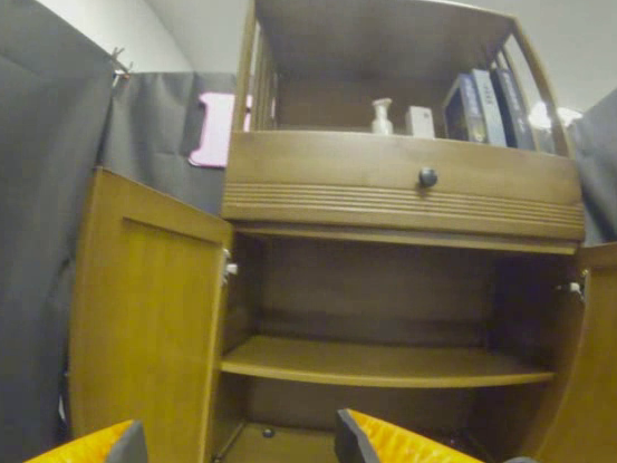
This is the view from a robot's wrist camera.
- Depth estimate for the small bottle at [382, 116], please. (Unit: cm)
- Roughly 78.1 cm from the viewpoint.
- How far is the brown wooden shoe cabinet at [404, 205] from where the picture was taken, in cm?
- Roughly 50.7 cm from the viewpoint.
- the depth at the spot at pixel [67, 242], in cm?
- That's 90.8 cm.
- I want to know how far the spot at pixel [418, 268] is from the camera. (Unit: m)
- 0.858 m, roughly.
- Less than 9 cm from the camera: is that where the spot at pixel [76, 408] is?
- No
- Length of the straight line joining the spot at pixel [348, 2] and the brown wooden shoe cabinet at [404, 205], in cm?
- Approximately 57.7 cm.
